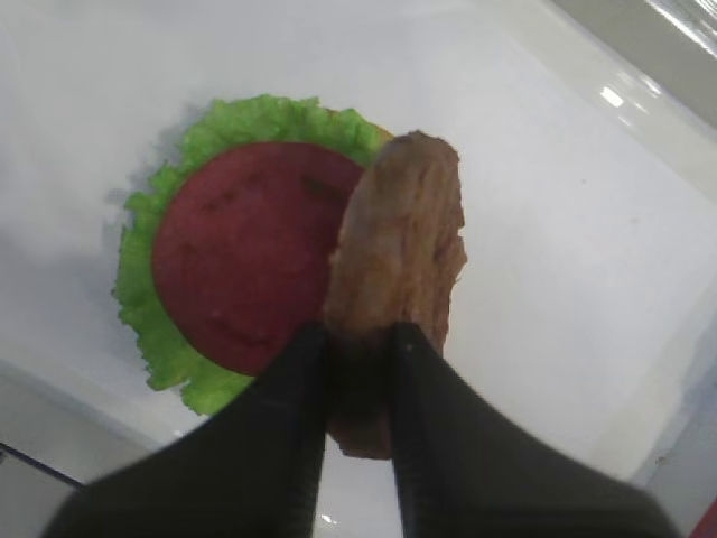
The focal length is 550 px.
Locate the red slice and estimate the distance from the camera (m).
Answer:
[241,263], 0.190 m

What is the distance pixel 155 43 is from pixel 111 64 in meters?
0.017

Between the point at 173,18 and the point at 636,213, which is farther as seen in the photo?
the point at 636,213

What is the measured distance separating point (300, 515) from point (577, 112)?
0.200 meters

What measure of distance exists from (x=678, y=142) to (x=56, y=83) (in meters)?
0.245

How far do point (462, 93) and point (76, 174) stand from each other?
5.87 inches

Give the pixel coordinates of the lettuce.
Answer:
[139, 223]

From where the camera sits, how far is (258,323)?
0.634ft

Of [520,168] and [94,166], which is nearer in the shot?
[94,166]

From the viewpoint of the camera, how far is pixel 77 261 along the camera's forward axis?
8.09 inches

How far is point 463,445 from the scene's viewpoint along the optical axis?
70 mm

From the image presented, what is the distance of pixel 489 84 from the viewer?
0.219m

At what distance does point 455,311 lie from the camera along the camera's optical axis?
22.7 cm

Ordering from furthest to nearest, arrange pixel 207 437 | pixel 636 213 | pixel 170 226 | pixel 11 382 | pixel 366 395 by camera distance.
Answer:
pixel 636 213 > pixel 11 382 > pixel 170 226 > pixel 366 395 > pixel 207 437

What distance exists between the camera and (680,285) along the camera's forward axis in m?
0.239

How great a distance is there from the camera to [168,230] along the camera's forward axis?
0.610 ft

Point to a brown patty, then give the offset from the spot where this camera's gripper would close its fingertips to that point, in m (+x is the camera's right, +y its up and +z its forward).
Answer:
(398, 246), offset (0.008, 0.026, -0.007)

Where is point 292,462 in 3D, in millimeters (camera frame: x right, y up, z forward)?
(-8, -25, 66)

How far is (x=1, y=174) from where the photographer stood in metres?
0.199

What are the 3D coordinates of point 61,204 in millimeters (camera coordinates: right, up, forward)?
(-110, 17, 203)
